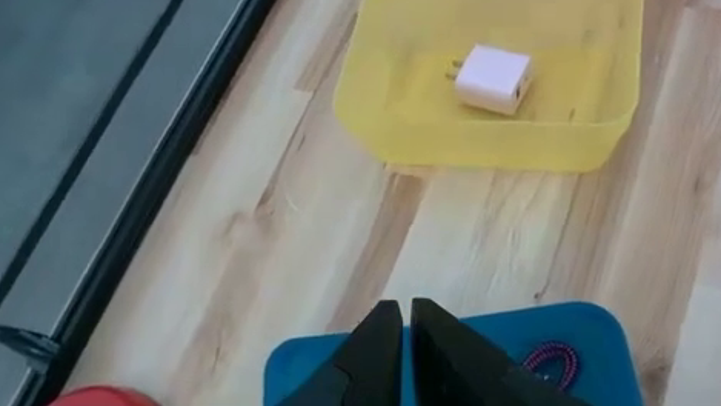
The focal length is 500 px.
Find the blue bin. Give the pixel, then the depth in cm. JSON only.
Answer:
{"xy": [591, 339], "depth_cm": 23.8}

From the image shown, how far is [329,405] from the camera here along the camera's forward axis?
0.060 metres

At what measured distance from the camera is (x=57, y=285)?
158.7cm

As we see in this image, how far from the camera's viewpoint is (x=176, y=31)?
6.623ft

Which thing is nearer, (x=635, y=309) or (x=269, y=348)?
(x=635, y=309)

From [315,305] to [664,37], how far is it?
1.041 feet

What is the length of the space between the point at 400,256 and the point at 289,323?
0.306 feet

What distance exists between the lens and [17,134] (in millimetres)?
2021

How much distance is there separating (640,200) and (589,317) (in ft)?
0.397

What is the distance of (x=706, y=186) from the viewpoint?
308mm

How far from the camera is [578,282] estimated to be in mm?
306

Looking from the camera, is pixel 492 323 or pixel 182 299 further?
pixel 182 299

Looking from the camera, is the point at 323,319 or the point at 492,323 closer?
the point at 492,323

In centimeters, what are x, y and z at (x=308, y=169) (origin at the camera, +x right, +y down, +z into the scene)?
(-4.3, -2.6, 41.1)

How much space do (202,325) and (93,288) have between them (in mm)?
109

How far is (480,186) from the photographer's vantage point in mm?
356

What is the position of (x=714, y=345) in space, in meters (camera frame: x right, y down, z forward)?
(0.196, 0.079, 0.268)

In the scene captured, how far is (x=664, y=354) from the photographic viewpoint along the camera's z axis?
10.74 inches
